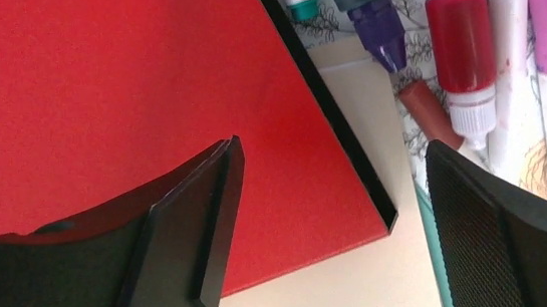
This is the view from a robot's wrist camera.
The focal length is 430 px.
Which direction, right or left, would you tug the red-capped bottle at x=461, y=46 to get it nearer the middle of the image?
left
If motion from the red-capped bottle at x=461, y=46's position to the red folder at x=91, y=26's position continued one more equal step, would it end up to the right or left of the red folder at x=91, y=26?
left
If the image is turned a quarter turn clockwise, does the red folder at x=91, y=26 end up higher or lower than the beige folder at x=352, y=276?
higher
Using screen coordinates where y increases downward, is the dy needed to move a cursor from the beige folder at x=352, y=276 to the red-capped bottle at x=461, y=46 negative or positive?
negative
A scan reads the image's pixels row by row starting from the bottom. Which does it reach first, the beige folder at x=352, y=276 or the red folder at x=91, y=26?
the beige folder
